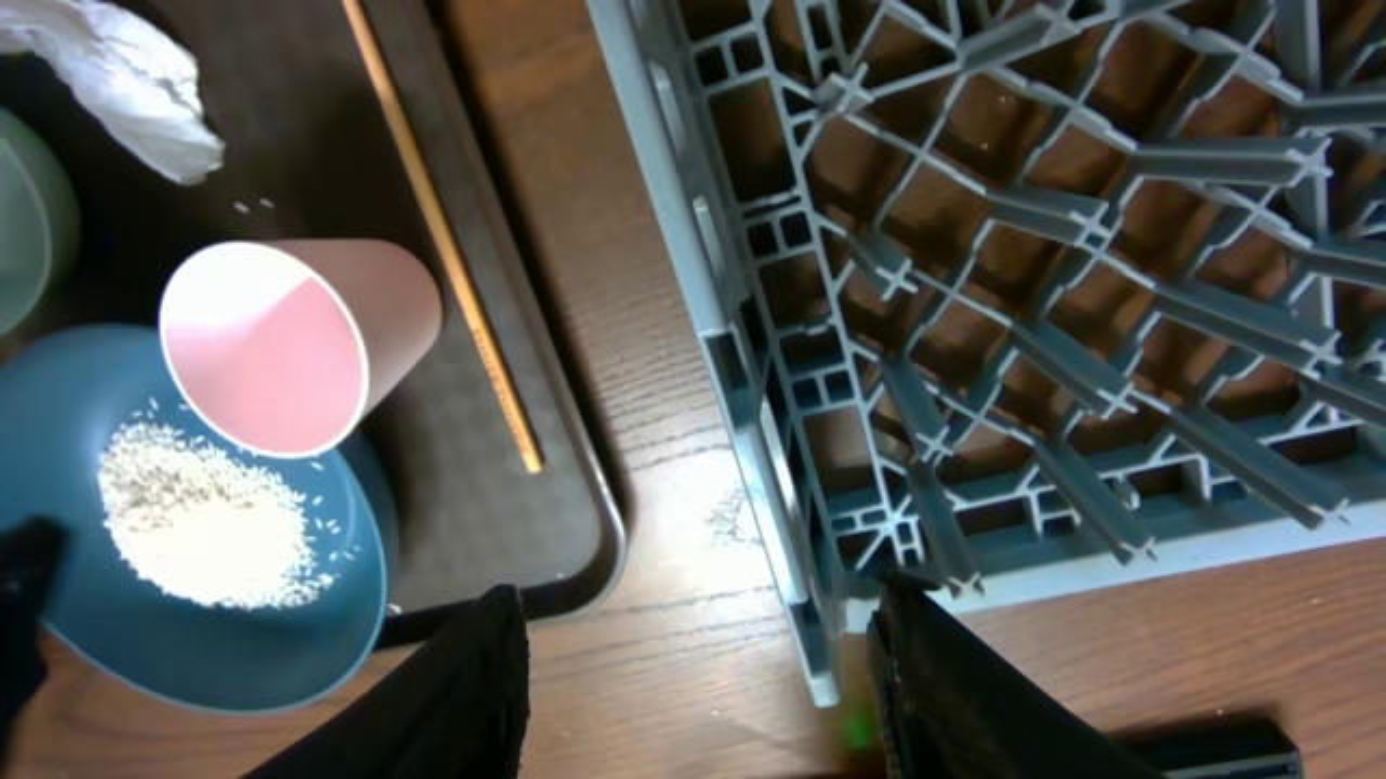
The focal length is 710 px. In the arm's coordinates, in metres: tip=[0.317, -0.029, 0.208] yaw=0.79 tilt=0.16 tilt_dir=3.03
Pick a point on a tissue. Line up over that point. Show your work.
Tissue: at (126, 72)
Spot straight below the gripper: (730, 384)
Gap right in the picture ≈ -0.258 m
Gap up in the picture ≈ 0.101 m
Picture right, in the arm's axes = (cos(yaw), sin(yaw)) = (cos(0.79), sin(0.79)) = (0.704, 0.710)
Picture up, in the arm's axes = (-sin(yaw), cos(yaw)) = (-0.710, 0.704)
Move = gap right · picture right + gap up · picture up = -0.258 · (0.704, 0.710) + 0.101 · (-0.710, 0.704) = (-0.253, -0.112) m
Goal = tip + move = (0.317, -0.029) + (-0.253, -0.112) = (0.064, -0.141) m
Length of the move = √((-0.253)² + (-0.112)²) = 0.277 m
Already lined up (within 0.02 m)? 0.277 ≥ 0.02, so no
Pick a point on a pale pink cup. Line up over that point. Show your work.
Pale pink cup: at (299, 321)
Spot straight below the gripper: (730, 384)
Gap right in the picture ≈ -0.185 m
Gap up in the picture ≈ 0.001 m
Picture right, in the arm's axes = (cos(yaw), sin(yaw)) = (cos(0.79), sin(0.79)) = (0.704, 0.710)
Picture up, in the arm's axes = (-sin(yaw), cos(yaw)) = (-0.710, 0.704)
Move = gap right · picture right + gap up · picture up = -0.185 · (0.704, 0.710) + 0.001 · (-0.710, 0.704) = (-0.131, -0.131) m
Goal = tip + move = (0.317, -0.029) + (-0.131, -0.131) = (0.186, -0.160) m
Length of the move = √((-0.131)² + (-0.131)²) = 0.185 m
Already lined up (within 0.02 m)? 0.185 ≥ 0.02, so no
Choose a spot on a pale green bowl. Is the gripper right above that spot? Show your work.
Pale green bowl: at (40, 228)
Spot straight below the gripper: (730, 384)
Gap right in the picture ≈ -0.287 m
Gap up in the picture ≈ 0.040 m
Picture right, in the arm's axes = (cos(yaw), sin(yaw)) = (cos(0.79), sin(0.79)) = (0.704, 0.710)
Picture up, in the arm's axes = (-sin(yaw), cos(yaw)) = (-0.710, 0.704)
Move = gap right · picture right + gap up · picture up = -0.287 · (0.704, 0.710) + 0.040 · (-0.710, 0.704) = (-0.230, -0.176) m
Goal = tip + move = (0.317, -0.029) + (-0.230, -0.176) = (0.087, -0.205) m
Length of the move = √((-0.230)² + (-0.176)²) = 0.290 m
Lined up (within 0.02 m)? 0.290 ≥ 0.02, so no
